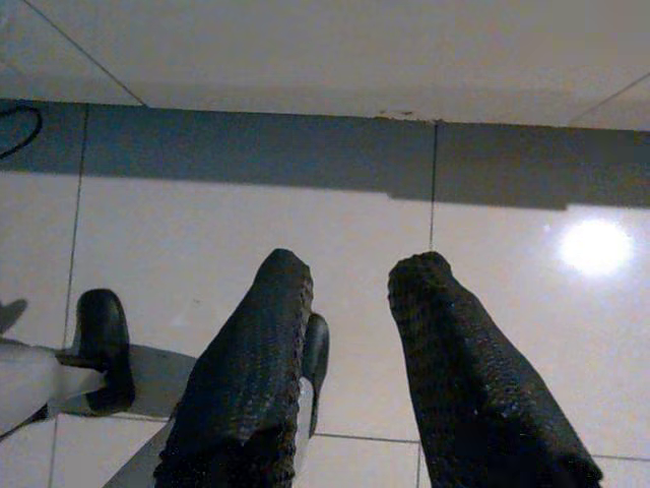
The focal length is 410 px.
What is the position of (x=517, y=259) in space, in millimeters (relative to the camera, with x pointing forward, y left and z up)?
(621, -296, -33)

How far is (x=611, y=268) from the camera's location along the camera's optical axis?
617mm

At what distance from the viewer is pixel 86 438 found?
2.112 ft

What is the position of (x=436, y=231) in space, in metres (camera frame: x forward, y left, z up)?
(0.625, -0.172, 0.011)

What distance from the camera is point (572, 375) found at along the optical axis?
23.86 inches

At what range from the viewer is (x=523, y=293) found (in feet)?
2.03

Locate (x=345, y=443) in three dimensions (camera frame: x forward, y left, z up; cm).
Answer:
(61.8, -3.2, -31.4)

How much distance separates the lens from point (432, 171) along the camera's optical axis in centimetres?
62.9

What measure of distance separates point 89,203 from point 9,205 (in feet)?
0.44

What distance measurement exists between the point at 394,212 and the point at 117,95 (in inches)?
17.79

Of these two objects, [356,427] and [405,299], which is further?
[356,427]

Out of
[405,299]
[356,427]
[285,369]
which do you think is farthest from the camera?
[356,427]

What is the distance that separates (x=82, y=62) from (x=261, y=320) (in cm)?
56.2

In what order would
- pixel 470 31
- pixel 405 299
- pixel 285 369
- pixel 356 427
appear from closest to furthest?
pixel 285 369 < pixel 405 299 < pixel 470 31 < pixel 356 427

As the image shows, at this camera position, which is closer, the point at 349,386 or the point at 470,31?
the point at 470,31

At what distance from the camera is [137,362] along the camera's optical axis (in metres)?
0.64

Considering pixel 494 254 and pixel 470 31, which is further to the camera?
pixel 494 254

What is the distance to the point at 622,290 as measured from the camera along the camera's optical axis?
24.19 inches

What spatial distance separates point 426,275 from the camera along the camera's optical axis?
0.09 m

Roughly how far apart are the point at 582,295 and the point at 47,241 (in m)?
0.84

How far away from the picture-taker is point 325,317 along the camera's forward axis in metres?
0.62

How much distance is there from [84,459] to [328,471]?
38.7 cm

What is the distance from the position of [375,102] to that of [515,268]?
329 mm
